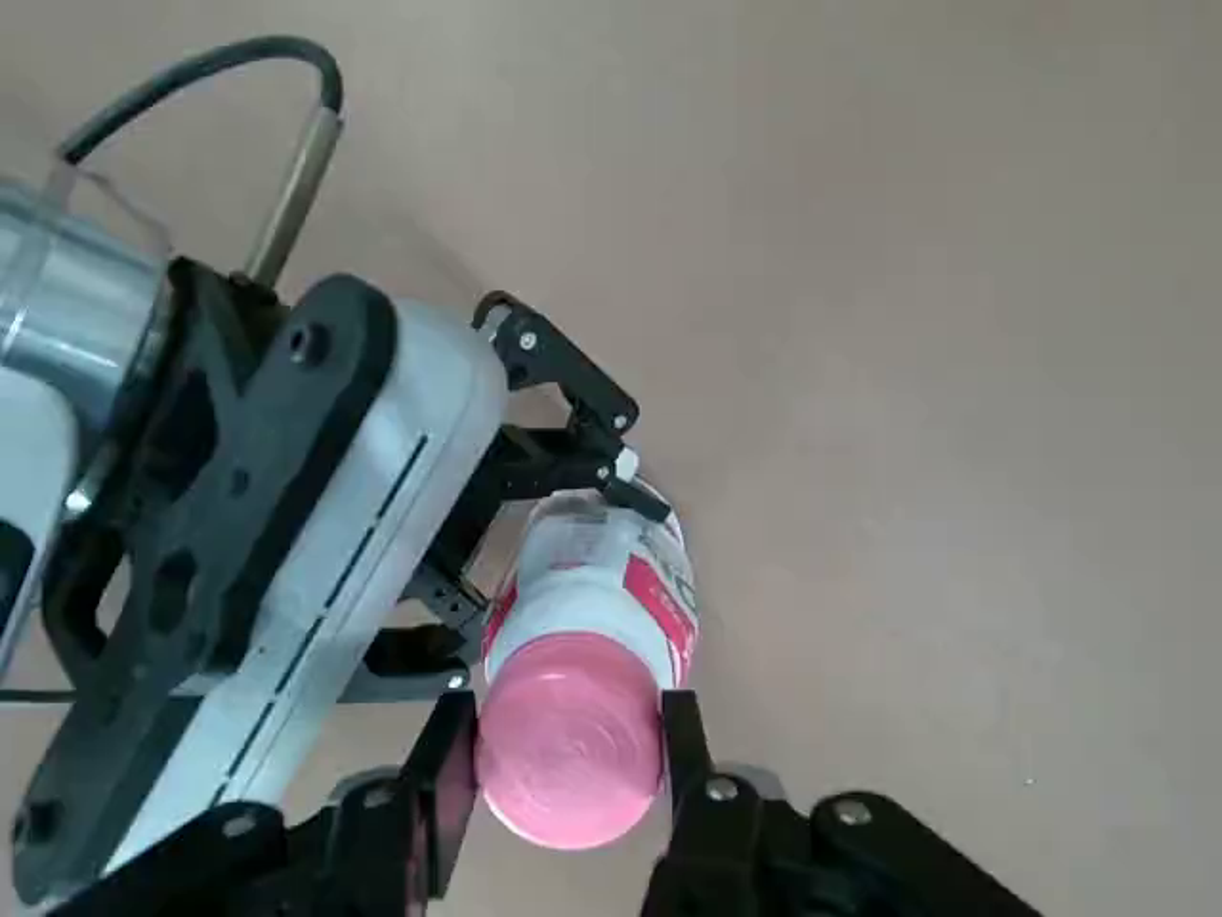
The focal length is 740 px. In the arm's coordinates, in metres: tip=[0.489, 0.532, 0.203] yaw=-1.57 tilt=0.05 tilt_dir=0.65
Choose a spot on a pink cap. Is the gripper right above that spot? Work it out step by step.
Pink cap: at (566, 736)
Spot straight below the gripper: (573, 720)
Error right in the image ≈ 0.000 m
Error up in the image ≈ 0.003 m
Image right, in the arm's axes = (cos(yaw), sin(yaw)) = (cos(-1.57), sin(-1.57)) = (0.001, -1.000)
Image up, in the arm's axes = (-sin(yaw), cos(yaw)) = (1.000, 0.001)
Move = error right × image right + error up × image up = 0.000 × (0.001, -1.000) + 0.003 × (1.000, 0.001) = (0.003, 0.000) m
New position = tip + move = (0.489, 0.532) + (0.003, 0.000) = (0.492, 0.532) m
Distance to move = √(0.003² + 0.000²) = 0.003 m
Lined up (within 0.02 m)? 0.003 < 0.02, so yes
